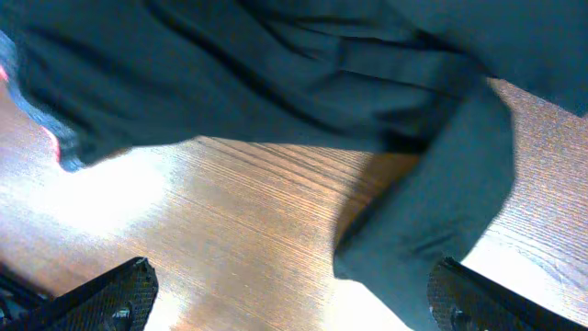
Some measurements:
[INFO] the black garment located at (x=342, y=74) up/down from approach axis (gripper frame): 35 millimetres up
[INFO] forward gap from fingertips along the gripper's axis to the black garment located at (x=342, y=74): 200 millimetres
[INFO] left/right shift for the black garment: 43 millimetres right
